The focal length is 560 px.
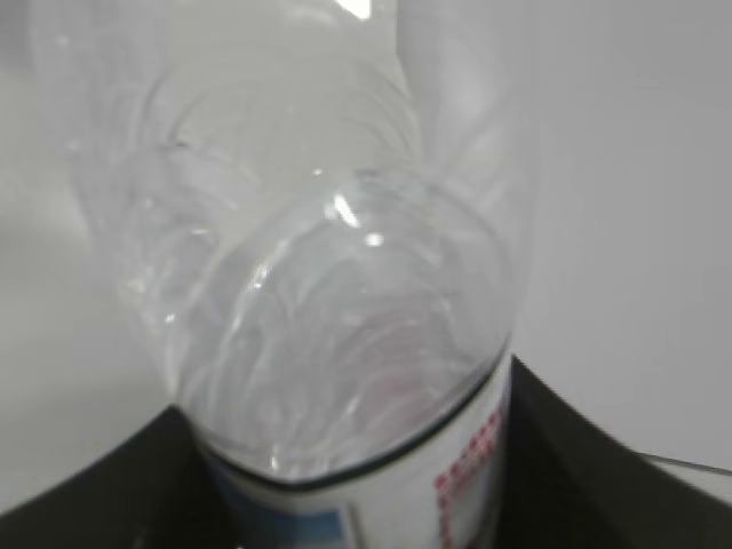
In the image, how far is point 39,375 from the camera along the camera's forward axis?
22.3 cm

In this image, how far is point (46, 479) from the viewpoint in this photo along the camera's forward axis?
0.741 ft

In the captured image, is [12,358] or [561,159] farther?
[561,159]

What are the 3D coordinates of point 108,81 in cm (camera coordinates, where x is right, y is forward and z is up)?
(-10.9, 23.7, 7.3)

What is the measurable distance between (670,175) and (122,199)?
0.812 ft

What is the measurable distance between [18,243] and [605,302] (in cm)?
26.4

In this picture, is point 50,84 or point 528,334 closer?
point 50,84

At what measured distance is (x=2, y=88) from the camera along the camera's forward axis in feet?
0.69

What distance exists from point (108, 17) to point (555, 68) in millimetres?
214

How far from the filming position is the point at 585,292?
0.29 metres

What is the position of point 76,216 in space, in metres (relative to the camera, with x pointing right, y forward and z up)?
(-0.120, 0.232, 0.016)

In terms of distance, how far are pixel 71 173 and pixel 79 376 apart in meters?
0.08

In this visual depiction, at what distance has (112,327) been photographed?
246 mm

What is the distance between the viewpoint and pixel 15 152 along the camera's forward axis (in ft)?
0.70

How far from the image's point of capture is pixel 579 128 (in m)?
0.29

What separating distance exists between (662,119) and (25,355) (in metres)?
0.29

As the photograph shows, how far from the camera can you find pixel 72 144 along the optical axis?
0.23 meters

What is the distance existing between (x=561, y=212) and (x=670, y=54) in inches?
3.43

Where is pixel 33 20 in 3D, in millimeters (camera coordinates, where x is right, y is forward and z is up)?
(-129, 218, 91)

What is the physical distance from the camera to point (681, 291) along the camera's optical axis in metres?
0.27
